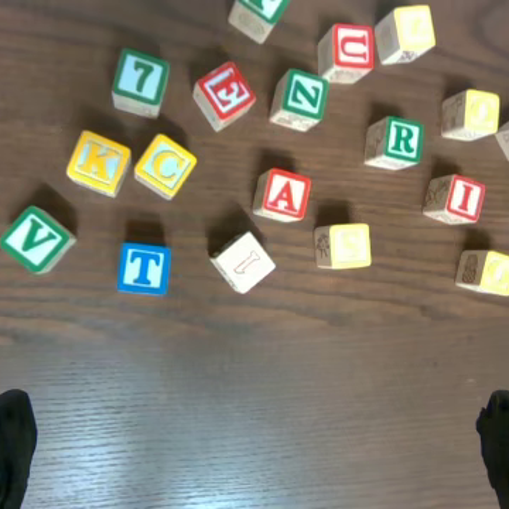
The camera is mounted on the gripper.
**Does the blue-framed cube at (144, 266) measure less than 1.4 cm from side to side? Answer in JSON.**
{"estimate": false}

